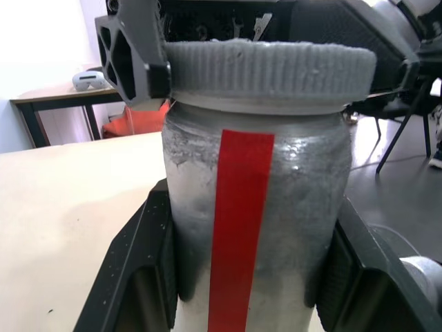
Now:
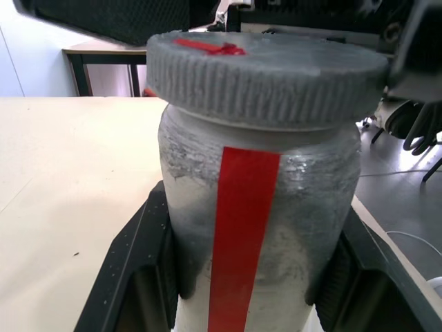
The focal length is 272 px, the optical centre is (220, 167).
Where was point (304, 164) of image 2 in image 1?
moved
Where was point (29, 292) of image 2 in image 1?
out of view
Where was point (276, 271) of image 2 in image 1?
moved
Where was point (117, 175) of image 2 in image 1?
[83, 224]
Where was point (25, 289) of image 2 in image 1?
out of view
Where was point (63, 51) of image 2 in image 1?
[11, 102]
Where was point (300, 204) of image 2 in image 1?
moved
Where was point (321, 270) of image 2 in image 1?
on the gripper
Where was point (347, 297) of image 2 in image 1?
on the gripper
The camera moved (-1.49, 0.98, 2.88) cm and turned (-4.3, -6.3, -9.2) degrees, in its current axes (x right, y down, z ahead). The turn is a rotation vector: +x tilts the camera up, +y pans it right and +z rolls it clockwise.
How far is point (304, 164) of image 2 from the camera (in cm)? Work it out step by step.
In image 1: it moved, so can't triangulate
Depth by eye ≈ 5.3 cm
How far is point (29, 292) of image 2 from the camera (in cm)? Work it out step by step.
In image 1: out of view, so can't triangulate
Depth by eye ≈ 17.4 cm
